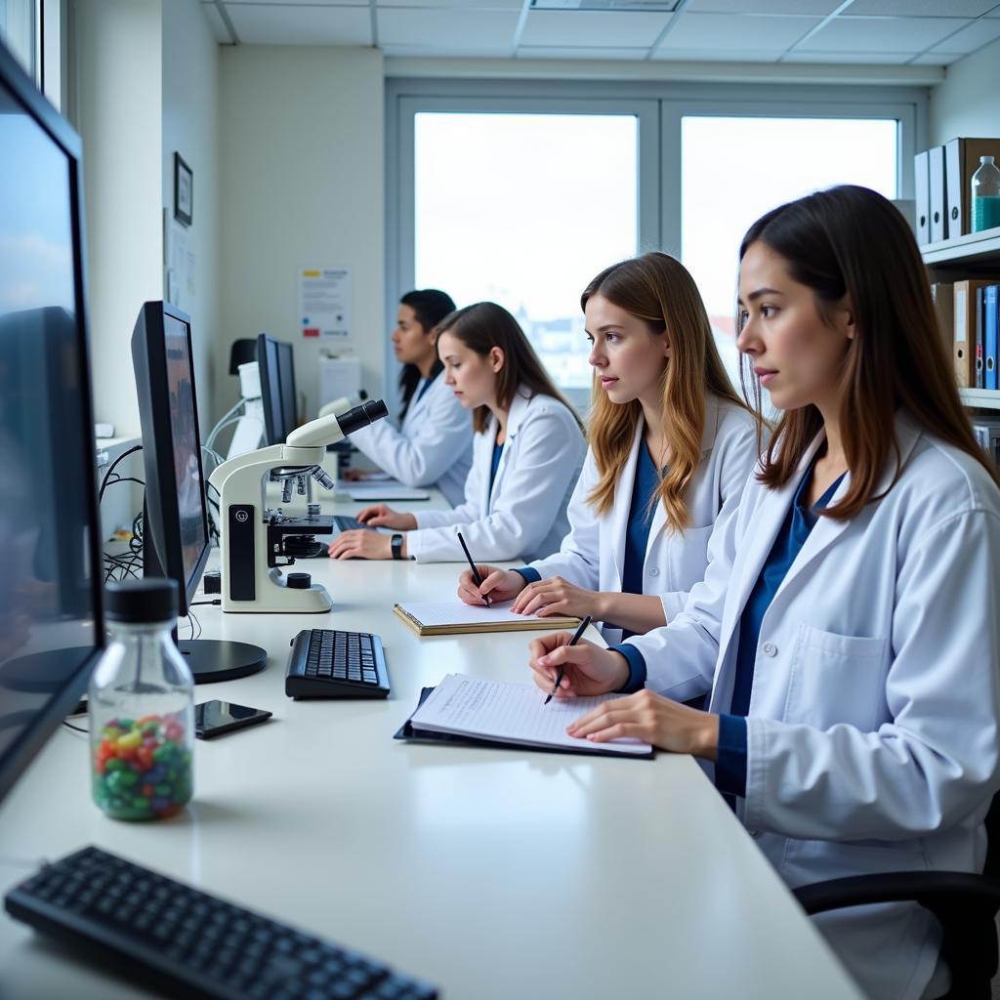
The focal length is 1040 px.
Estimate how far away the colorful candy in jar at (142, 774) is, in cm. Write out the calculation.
Opposite edges: (144, 716), (144, 822)
Actual span ≈ 8.4 cm
Span in pixels = 822 − 716 = 106 px
Depth = focal length × actual span ÷ span in pixels = 1040 × 8.4 ÷ 106 = 82.4 cm
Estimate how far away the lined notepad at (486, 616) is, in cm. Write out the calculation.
Opposite edges: (408, 626), (578, 619)
Actual span ≈ 26.0 cm
Span in pixels = √((578 − 408)² + (626 − 619)²) = 170 px
Depth = focal length × actual span ÷ span in pixels = 1040 × 26.0 ÷ 170 = 159.1 cm
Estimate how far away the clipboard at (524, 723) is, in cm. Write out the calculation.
Opposite edges: (396, 734), (654, 756)
Actual span ≈ 25.6 cm
Span in pixels = √((654 − 396)² + (756 − 734)²) = 259 px
Depth = focal length × actual span ÷ span in pixels = 1040 × 25.6 ÷ 259 = 102.8 cm
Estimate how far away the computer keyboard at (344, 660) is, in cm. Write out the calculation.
Opposite edges: (287, 666), (387, 666)
Actual span ≈ 11.9 cm
Span in pixels = 387 − 287 = 100 px
Depth = focal length × actual span ÷ span in pixels = 1040 × 11.9 ÷ 100 = 123.8 cm
